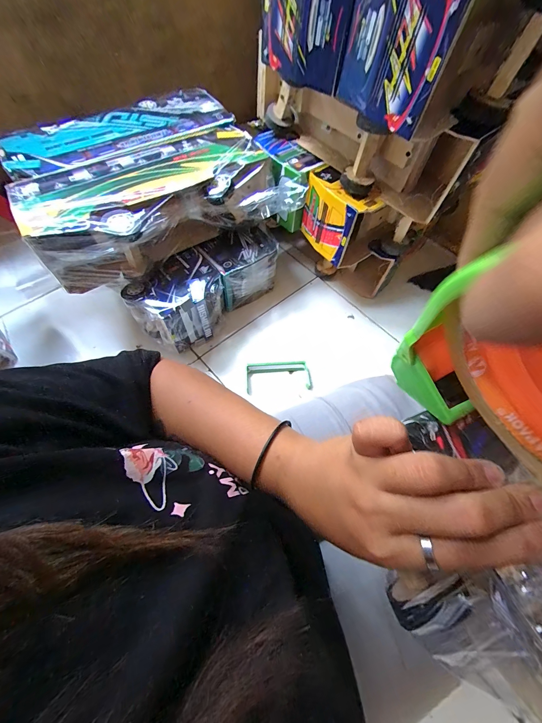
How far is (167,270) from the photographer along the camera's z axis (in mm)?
582

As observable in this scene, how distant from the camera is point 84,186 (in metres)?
0.503

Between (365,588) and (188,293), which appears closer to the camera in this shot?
(365,588)

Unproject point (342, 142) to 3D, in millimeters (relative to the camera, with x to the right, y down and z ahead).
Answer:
(146, -446, 584)

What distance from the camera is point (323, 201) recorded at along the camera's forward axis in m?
0.567

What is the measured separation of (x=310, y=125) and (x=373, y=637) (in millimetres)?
852

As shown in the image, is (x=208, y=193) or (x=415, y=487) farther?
(x=208, y=193)

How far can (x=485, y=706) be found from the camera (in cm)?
42.7

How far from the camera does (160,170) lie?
528mm

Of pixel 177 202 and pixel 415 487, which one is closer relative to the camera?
pixel 415 487

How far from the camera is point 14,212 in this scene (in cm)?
45.2

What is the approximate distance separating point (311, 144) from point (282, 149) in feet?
0.226

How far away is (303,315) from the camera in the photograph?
72.5 cm

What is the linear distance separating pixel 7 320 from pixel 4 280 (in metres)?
0.097

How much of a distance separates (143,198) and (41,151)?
0.228 metres

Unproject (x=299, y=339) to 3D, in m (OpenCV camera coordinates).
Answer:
(0.070, -0.054, 0.702)

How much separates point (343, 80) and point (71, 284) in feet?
1.829

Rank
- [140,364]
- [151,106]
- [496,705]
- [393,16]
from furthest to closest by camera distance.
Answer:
[151,106]
[496,705]
[393,16]
[140,364]

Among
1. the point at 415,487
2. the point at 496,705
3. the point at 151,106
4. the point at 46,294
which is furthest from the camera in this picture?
the point at 46,294

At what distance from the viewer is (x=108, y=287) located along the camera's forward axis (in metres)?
0.721

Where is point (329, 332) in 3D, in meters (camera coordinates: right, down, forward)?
(0.147, -0.073, 0.723)

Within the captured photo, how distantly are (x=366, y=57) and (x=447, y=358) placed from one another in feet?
1.498

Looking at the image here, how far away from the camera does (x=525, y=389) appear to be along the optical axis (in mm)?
112
